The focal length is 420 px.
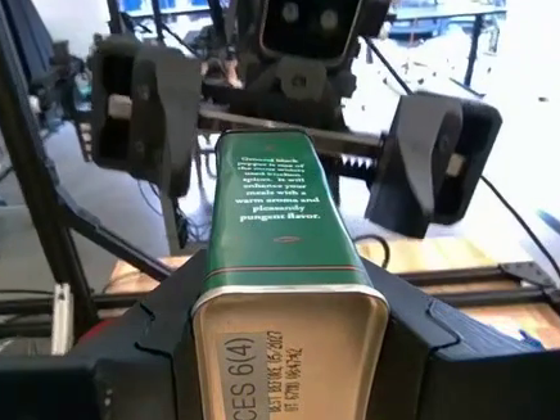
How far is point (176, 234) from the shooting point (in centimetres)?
178.2

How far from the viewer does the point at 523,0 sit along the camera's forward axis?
439.7 centimetres

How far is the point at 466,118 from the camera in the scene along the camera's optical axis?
0.634ft

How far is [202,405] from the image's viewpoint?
75mm

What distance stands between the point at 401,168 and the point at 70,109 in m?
1.720

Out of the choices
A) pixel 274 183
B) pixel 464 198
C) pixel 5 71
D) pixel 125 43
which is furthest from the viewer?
pixel 5 71

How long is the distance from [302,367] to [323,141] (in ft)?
0.447

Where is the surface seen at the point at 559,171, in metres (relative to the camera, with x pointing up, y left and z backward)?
(0.254, -1.819, -2.899)

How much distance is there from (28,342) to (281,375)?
719mm

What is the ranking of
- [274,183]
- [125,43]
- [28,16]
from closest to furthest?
[274,183], [125,43], [28,16]

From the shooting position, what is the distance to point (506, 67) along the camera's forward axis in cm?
458.8

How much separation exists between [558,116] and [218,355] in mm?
4479

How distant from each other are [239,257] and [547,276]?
777mm

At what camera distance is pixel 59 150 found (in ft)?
10.997

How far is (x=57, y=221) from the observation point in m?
0.536

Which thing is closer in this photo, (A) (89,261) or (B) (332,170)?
(B) (332,170)

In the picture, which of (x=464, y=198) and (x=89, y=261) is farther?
(x=89, y=261)

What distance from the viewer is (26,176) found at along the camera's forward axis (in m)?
0.494

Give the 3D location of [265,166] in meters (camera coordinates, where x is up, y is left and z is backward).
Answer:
(0.011, 0.004, -0.107)

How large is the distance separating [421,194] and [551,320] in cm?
65.2

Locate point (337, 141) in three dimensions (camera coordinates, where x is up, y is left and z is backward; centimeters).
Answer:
(3.1, -2.6, -19.6)

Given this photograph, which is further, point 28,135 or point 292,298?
point 28,135

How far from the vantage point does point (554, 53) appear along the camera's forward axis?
4351 mm
